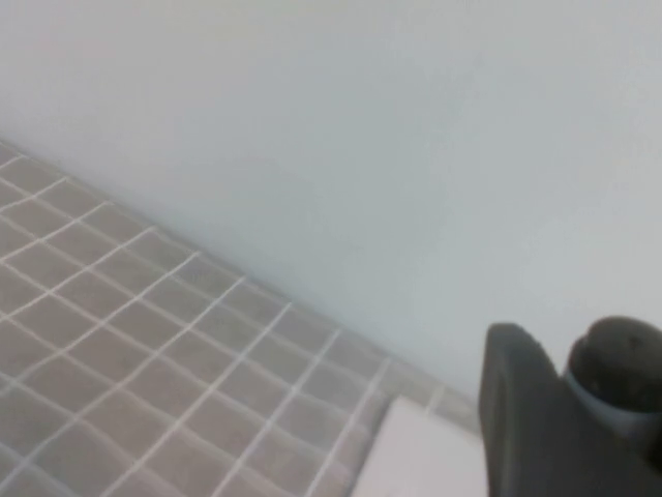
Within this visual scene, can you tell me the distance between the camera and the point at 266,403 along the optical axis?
0.451 metres

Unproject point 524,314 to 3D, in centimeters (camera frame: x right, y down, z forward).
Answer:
(15.1, 4.4, 47.0)

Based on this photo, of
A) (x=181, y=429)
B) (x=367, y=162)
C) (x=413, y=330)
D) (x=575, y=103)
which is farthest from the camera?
(x=413, y=330)

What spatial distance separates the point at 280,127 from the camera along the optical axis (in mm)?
474

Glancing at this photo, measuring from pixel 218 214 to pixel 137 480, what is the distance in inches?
9.66

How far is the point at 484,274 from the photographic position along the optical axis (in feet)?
1.537

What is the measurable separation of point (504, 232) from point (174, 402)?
0.256 metres

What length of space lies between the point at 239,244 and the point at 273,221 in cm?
4.7

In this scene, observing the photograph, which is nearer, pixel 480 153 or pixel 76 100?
pixel 480 153

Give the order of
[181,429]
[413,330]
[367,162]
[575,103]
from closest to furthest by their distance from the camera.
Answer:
1. [575,103]
2. [181,429]
3. [367,162]
4. [413,330]

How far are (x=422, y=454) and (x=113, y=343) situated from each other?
0.238 meters

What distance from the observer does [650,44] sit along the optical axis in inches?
13.53

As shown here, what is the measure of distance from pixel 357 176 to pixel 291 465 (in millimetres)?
211

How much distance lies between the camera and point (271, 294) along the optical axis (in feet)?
1.801

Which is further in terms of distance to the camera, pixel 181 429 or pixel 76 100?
pixel 76 100

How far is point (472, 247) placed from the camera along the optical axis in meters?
0.460

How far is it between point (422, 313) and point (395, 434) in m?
0.100

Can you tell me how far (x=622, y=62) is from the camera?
13.94 inches

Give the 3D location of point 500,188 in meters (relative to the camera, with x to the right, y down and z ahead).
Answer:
(0.120, -0.045, 0.424)

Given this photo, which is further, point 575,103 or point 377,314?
point 377,314

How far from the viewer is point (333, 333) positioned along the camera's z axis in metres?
0.535

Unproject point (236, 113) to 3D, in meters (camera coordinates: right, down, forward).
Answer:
(-0.067, -0.110, 0.485)

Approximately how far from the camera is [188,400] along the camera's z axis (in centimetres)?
43.0
